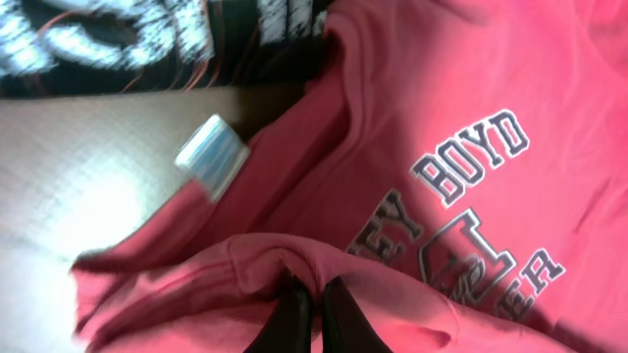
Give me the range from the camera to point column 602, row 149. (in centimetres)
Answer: 28.7 centimeters, roughly.
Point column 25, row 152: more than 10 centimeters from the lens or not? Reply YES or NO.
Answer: YES
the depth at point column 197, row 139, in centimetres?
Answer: Depth: 17.4 centimeters.
